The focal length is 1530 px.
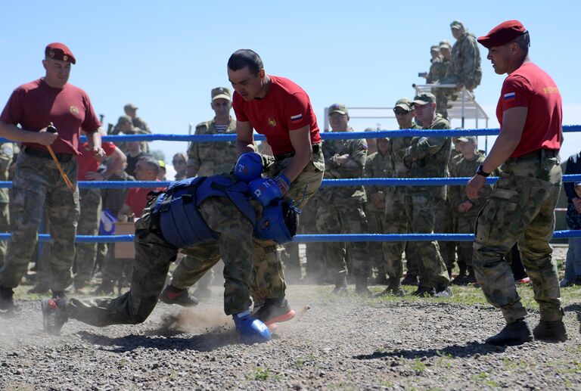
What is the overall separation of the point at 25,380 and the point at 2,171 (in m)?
16.4

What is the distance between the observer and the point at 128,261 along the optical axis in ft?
62.1

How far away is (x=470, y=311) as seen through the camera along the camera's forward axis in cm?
1381

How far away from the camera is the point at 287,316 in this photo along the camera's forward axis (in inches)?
462

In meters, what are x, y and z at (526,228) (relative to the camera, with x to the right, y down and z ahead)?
(1.61, 0.23, 10.45)

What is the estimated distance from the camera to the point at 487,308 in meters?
14.1

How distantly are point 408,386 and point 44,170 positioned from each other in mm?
6914

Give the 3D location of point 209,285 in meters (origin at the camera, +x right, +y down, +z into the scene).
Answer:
(-0.94, 1.04, 17.70)

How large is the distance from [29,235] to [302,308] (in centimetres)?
278

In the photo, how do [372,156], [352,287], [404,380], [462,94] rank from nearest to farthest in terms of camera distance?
[404,380] < [352,287] < [372,156] < [462,94]

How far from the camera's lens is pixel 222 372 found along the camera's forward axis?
28.7 ft

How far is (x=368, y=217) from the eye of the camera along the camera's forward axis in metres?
22.1

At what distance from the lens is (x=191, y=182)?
1074 cm

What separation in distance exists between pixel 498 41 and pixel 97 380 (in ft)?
12.1

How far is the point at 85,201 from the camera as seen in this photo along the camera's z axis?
2003 cm

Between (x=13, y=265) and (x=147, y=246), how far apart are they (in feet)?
11.9

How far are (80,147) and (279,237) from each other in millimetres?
9074

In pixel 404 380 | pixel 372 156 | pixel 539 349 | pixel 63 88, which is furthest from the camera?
pixel 372 156

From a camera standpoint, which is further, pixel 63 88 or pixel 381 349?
pixel 63 88

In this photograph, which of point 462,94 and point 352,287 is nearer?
point 352,287

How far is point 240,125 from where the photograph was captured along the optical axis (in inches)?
480

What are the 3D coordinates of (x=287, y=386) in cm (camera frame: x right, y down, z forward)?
(-2, 103, 824)

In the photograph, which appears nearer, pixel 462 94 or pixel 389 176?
pixel 389 176
